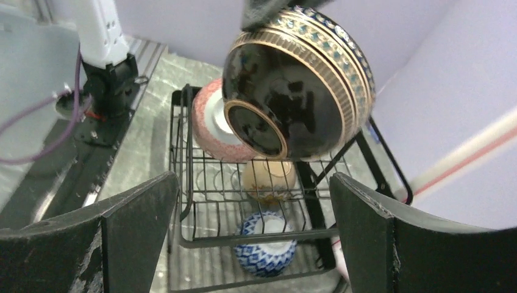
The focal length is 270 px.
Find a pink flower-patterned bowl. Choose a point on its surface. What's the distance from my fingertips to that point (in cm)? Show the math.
Where the fingertips would meet: at (253, 178), depth ≈ 14.9 cm
Pink flower-patterned bowl: at (216, 138), depth ≈ 31.1 cm
Forward = object depth − fingertip depth = 31.1 − 14.9 = 16.2 cm
Right of the fingertips ≈ -5.0 cm
Down from the fingertips ≈ -2.6 cm
Total distance = √(forward² + right² + down²) = √(16.2² + (-5.0)² + (-2.6)²) = 17.2 cm
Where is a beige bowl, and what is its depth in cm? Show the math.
Position in the image: (272, 180)
Opposite edges: (242, 176), (294, 185)
Size in the image = √((294 − 242)² + (185 − 176)²) = 53 px
Real size ≈ 10.6 cm
Distance = focal length × real size ÷ size in the image = 270 × 10.6 ÷ 53 = 54.0 cm
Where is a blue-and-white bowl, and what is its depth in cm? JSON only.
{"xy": [264, 259], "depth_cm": 42.9}
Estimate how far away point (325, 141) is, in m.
0.17
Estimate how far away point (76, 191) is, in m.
0.46
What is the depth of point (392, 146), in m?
0.80
